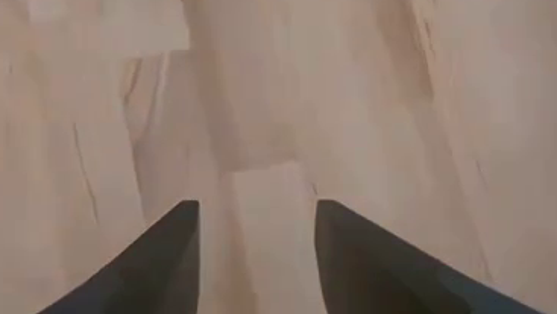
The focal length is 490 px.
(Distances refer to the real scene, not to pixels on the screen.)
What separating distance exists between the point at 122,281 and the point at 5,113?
24.4 centimetres

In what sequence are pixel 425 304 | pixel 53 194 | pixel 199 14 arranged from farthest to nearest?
1. pixel 199 14
2. pixel 53 194
3. pixel 425 304

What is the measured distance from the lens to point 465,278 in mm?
74

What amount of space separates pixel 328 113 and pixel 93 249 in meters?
0.156

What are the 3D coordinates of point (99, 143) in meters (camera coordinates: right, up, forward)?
(-0.103, 0.008, 0.272)

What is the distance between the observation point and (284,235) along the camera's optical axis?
0.282 m

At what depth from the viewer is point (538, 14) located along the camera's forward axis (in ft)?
1.110

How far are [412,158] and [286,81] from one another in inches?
3.45

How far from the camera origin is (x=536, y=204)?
0.313 metres

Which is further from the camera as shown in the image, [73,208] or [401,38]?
[401,38]

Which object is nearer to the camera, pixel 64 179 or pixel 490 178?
pixel 64 179

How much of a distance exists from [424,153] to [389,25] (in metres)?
0.084

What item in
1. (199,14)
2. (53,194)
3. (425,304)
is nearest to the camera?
(425,304)

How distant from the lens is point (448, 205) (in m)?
0.303

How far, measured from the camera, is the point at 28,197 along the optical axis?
0.260 metres

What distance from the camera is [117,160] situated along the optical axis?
272 mm

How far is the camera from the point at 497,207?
0.308 metres

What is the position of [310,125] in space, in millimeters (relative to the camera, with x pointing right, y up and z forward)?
(18, 19, 296)

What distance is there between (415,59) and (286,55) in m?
0.081

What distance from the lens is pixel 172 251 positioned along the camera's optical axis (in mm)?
78

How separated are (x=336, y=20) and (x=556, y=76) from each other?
14.5 centimetres

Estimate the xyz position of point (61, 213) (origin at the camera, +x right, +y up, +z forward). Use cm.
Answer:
(-12.0, -3.1, 26.2)

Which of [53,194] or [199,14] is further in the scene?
[199,14]
